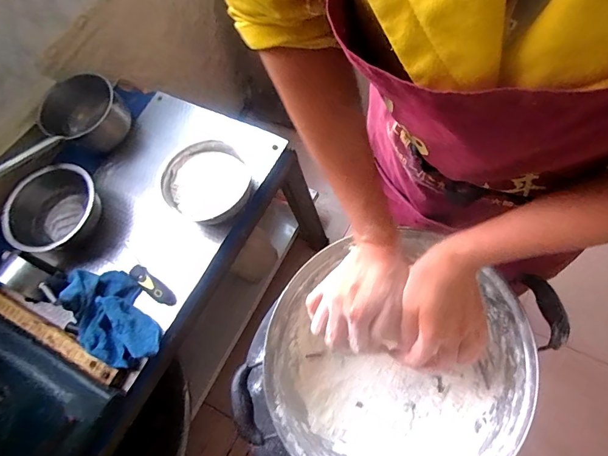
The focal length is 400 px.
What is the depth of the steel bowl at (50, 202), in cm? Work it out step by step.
Edges: (1, 212), (101, 212)
True size ≈ 20.2 cm
Apparent size = 101 - 1 = 100 px
Depth = focal length · true size / apparent size = 400 · 20.2 / 100 = 80.8 cm
